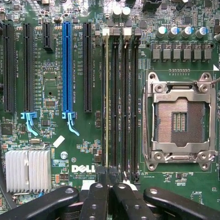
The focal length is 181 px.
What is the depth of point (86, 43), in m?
0.181
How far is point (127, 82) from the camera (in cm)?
18.7
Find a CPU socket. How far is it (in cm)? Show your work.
Pixel: (181, 120)
Opposite edges: (179, 82), (179, 162)
Size in pixels = 162 - 82 = 80 px
Real size ~ 8.3 cm
Depth = focal length * real size / size in pixels = 181 * 8.3 / 80 = 18.8 cm
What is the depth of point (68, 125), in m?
0.175
